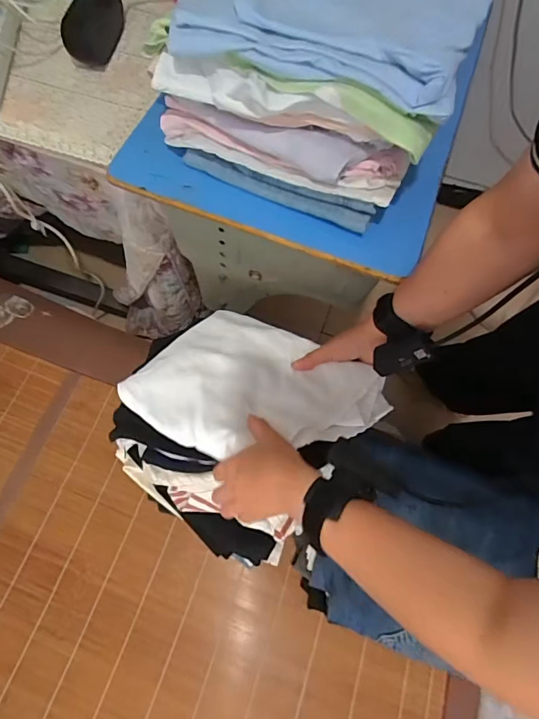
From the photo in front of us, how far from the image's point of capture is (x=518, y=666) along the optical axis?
0.907 ft

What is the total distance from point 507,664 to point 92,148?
68.3cm

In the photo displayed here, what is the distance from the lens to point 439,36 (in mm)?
433

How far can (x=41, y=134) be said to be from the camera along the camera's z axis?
59.3 centimetres

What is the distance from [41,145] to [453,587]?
0.694m

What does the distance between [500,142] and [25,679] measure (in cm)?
163.7

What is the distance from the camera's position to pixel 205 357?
1.895ft

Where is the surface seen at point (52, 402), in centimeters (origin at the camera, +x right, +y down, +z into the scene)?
(-38.8, 7.1, 78.1)

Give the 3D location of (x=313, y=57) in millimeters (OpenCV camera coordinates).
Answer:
(39, -285, 405)

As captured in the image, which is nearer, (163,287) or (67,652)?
(67,652)

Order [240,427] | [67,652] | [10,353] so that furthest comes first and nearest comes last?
[10,353]
[67,652]
[240,427]

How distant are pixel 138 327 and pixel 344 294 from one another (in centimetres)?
70.0

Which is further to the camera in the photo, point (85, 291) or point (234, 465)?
point (85, 291)

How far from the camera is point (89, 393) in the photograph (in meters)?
0.790

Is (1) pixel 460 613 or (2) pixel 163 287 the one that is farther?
(2) pixel 163 287

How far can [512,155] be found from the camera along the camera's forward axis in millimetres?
1346

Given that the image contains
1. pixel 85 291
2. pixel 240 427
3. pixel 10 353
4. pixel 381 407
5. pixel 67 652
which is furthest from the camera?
pixel 85 291

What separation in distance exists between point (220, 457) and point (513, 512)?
15.24 inches

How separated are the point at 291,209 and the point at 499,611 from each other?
1.439 feet

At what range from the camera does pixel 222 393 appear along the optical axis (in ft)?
1.810

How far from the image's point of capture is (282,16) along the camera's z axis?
420 mm

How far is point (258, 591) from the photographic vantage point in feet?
2.315

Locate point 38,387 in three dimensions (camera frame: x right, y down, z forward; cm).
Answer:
(-42.1, 4.4, 79.0)
